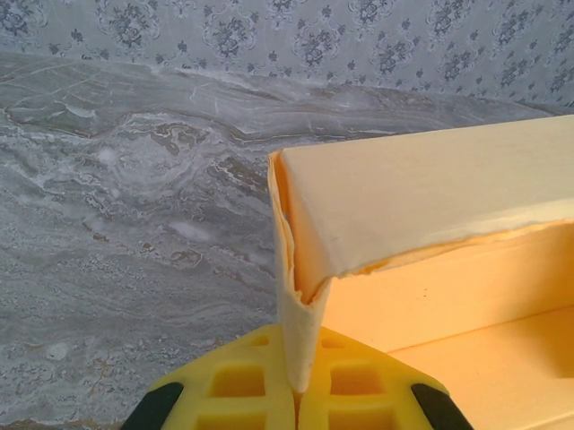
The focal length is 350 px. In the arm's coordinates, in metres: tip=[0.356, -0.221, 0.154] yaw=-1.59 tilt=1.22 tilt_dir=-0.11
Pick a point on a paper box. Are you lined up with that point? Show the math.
Paper box: pixel (425, 244)
Spot straight below the gripper: (296, 347)
Error right in the image ≈ 0.009 m
Error up in the image ≈ -0.004 m
Image right, in the arm's axes = (cos(yaw), sin(yaw)) = (cos(-1.59), sin(-1.59)) = (-0.019, -1.000)
Image up, in the arm's axes = (-sin(yaw), cos(yaw)) = (1.000, -0.019)
Move = error right × image right + error up × image up = 0.009 × (-0.019, -1.000) + (-0.004) × (1.000, -0.019) = (-0.004, -0.009) m
Target = tip + move = (0.356, -0.221) + (-0.004, -0.009) = (0.352, -0.230) m
Distance to move = √((-0.004)² + (-0.009)²) = 0.010 m
Lined up (within 0.02 m)? 0.010 < 0.02, so yes
